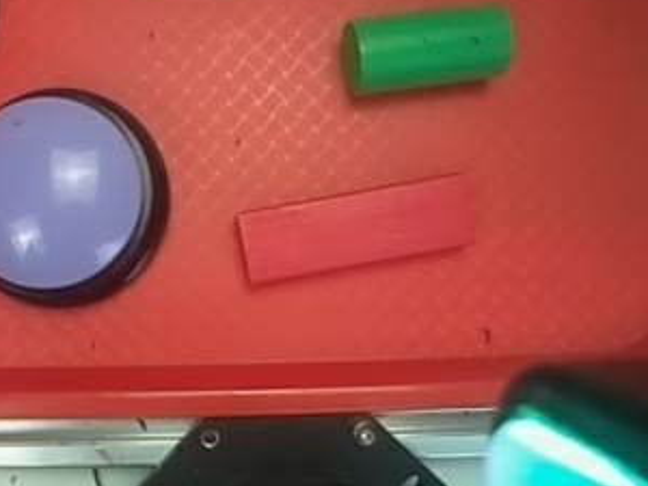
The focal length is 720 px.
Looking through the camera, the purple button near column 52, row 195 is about 24.2 cm away.
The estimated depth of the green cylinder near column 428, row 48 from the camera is 27.0 cm.
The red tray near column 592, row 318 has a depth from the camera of 30.6 cm.
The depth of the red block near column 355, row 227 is 28.0 cm.
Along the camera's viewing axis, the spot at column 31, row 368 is 27.3 cm out.
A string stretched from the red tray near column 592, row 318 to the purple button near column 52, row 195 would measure 22.0 cm.
